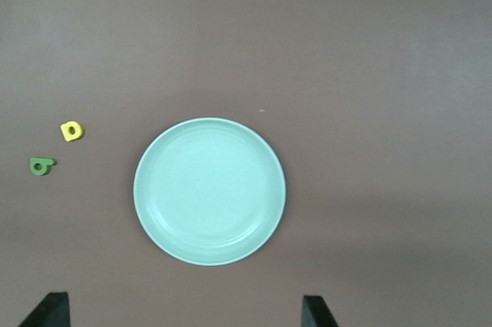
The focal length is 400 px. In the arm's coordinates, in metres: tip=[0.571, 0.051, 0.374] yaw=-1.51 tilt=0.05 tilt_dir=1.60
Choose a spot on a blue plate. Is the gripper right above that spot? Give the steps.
Blue plate: pixel (209, 186)
Where the gripper would land: (218, 172)
Offset right in the picture: about -0.012 m
Offset up in the picture: about -0.018 m
Picture right, in the arm's axes = (cos(yaw), sin(yaw)) = (cos(-1.51), sin(-1.51)) = (0.061, -0.998)
Picture up, in the arm's axes = (-sin(yaw), cos(yaw)) = (0.998, 0.061)
Move = offset right * picture right + offset up * picture up = -0.012 * (0.061, -0.998) + (-0.018) * (0.998, 0.061) = (-0.019, 0.011) m
Target = tip + move = (0.571, 0.051) + (-0.019, 0.011) = (0.552, 0.062) m
Length of the move = sqrt((-0.019)^2 + 0.011^2) = 0.022 m
Lined up (within 0.02 m)? 0.022 >= 0.02, so no
